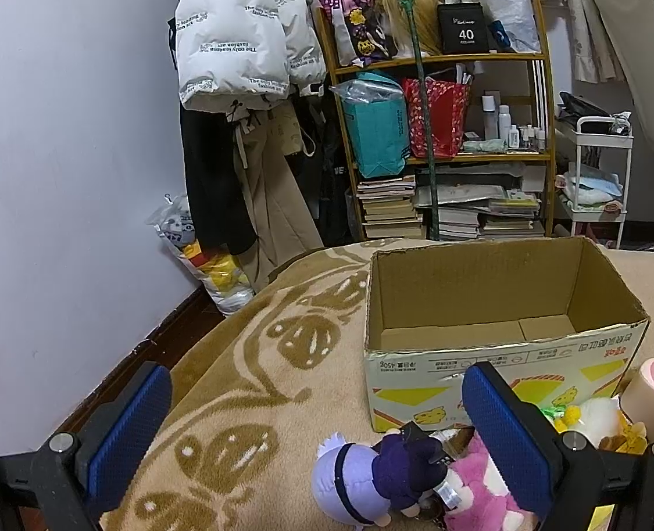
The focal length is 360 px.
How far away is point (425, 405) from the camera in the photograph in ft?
0.883

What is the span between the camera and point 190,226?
3.518ft

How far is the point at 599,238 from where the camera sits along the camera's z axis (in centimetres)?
110.2

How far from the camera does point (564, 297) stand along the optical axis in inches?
13.80

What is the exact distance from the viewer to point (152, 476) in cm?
28.9

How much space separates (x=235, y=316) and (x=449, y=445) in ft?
1.297

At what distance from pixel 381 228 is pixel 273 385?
0.895m

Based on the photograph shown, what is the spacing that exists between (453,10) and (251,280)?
1.098 m

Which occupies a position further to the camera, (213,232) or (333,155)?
(333,155)

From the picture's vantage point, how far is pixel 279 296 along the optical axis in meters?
0.570

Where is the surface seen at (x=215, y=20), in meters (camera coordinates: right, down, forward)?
(-0.257, -0.577, 0.671)

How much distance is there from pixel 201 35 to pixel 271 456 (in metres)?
0.839

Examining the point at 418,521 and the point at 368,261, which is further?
the point at 368,261

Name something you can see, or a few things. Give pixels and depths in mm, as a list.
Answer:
- beige patterned blanket (236,407): 366 mm
- purple-haired doll (375,477): 213 mm
- bamboo shelf (478,158): 1007 mm
- white puffer jacket (236,29): 691 mm

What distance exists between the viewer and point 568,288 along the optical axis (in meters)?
0.342

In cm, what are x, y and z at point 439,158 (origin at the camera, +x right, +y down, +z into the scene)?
(35.0, -33.1, 104.5)

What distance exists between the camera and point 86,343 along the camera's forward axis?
0.894 meters

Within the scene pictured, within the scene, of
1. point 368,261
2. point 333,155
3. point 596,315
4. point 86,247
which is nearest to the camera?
point 596,315
